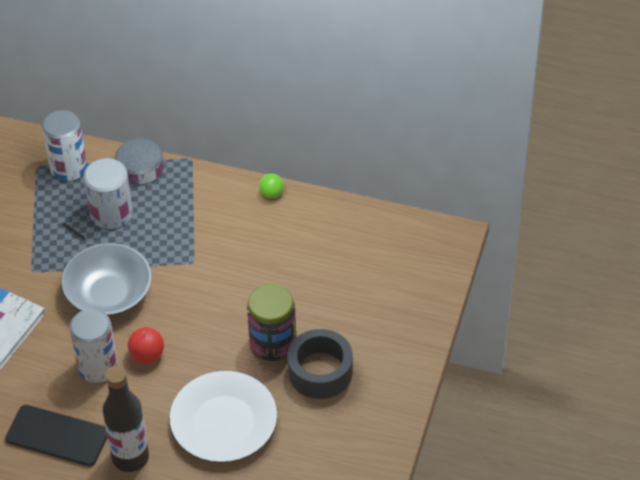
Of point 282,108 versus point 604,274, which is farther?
point 604,274

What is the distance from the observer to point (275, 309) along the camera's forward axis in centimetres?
300.2

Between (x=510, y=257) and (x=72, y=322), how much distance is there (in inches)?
43.94

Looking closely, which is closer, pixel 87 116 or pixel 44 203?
pixel 44 203

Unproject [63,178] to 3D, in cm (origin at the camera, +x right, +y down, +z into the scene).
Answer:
(-45.4, -10.9, 331.8)

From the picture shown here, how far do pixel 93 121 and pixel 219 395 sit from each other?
98.7 cm

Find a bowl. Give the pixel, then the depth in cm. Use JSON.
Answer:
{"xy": [106, 278], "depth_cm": 318.8}

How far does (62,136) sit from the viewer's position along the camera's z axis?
3.23 m

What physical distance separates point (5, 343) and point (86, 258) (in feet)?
0.68

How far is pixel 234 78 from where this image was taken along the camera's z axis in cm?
360.3

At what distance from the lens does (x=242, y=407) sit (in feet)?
9.92

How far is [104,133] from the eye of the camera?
3.86 m

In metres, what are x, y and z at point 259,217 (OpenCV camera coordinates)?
(-0.106, -0.039, 3.271)

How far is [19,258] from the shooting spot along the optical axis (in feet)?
10.57

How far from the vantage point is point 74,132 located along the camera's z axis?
3.24 m

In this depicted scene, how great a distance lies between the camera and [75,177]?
130.74 inches

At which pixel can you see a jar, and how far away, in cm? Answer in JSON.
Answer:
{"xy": [271, 322], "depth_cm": 299.6}

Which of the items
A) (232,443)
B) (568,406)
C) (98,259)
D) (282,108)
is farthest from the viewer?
(568,406)

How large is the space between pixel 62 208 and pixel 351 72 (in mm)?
607
